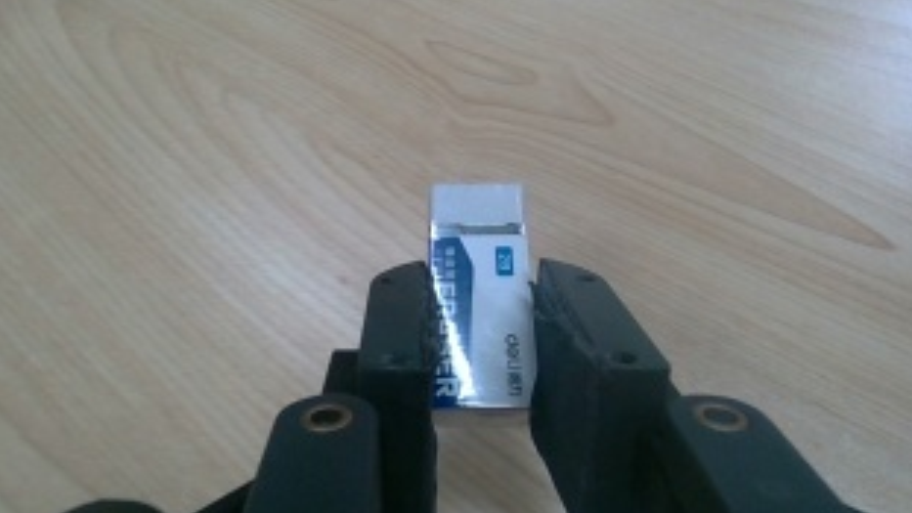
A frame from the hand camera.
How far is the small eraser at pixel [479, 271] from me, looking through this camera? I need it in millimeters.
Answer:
roughly 96 mm
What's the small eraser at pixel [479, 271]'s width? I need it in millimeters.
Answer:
roughly 14 mm
